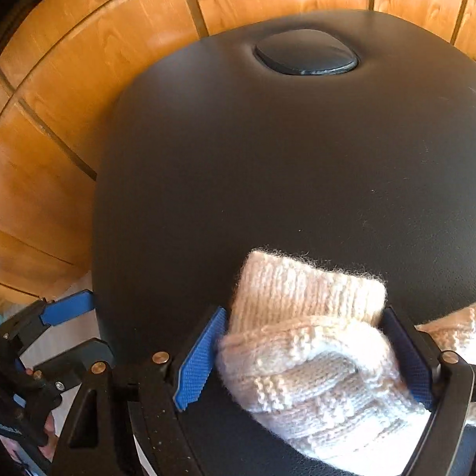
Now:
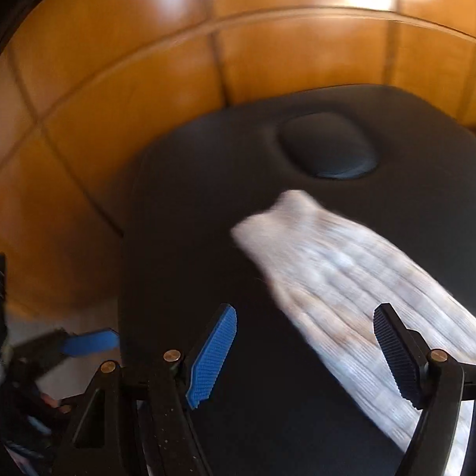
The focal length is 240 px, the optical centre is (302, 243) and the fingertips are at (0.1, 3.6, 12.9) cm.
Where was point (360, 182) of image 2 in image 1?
[341, 77]
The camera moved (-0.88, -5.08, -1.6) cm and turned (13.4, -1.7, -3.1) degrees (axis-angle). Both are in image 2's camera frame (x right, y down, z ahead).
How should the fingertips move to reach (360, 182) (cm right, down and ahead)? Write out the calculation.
Match in image 1: (341, 77)
Lens distortion: too large to triangulate
Estimated depth ≈ 24.8 cm
Right of the camera ≈ 6.3 cm
Down from the camera ≈ -6.6 cm
From the fingertips = (right, down, depth) − fingertips = (6.3, -6.6, 24.8) − (0.1, 3.6, 12.9) = (6.2, -10.2, 11.9) cm
Would the fingertips close on that exact spot? no
